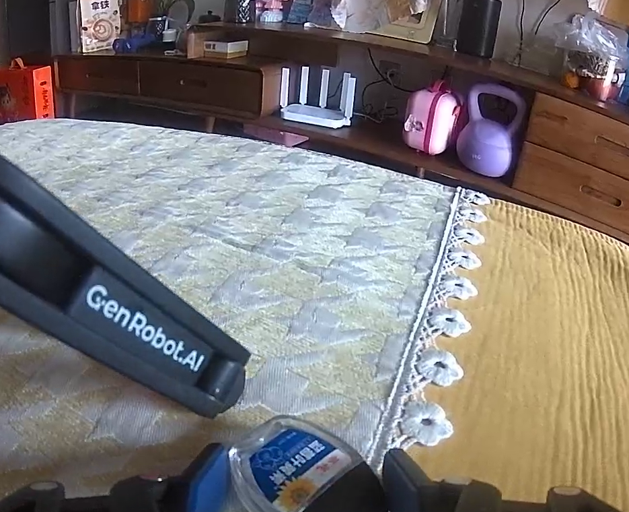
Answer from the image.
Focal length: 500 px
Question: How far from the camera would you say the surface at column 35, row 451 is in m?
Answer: 0.150 m

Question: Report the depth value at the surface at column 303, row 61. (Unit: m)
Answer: 1.648 m

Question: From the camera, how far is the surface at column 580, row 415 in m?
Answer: 0.191 m

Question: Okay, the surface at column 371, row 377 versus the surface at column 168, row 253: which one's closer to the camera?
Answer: the surface at column 371, row 377

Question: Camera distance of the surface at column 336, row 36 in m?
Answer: 1.478 m

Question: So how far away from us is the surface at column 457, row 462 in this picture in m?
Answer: 0.166 m

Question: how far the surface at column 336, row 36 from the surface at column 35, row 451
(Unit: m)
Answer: 1.540 m

